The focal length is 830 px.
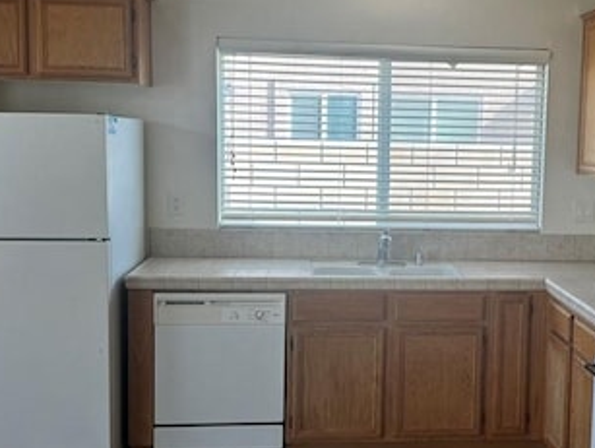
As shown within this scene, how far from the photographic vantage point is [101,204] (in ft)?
12.2

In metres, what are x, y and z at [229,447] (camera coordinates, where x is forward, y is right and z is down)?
(4.01, -0.31, 1.06)

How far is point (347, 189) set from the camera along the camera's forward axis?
4480 millimetres

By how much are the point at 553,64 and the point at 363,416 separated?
2.11 m

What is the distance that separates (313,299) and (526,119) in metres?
1.59

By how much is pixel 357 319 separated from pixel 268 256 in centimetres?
76

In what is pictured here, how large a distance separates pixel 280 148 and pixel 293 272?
755mm

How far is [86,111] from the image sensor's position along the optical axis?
4386 millimetres

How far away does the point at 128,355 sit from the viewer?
3998 millimetres

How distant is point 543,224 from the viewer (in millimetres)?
4444

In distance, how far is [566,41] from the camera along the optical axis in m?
4.32

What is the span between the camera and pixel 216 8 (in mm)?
4335

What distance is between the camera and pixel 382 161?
14.6ft

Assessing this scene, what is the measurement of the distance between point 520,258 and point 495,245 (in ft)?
0.53

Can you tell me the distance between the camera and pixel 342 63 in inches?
173

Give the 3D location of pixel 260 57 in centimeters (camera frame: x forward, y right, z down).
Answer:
(439, -18, -87)

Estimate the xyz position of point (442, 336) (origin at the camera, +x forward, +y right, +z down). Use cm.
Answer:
(391, 70, 54)

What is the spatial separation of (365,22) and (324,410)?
1.99 meters
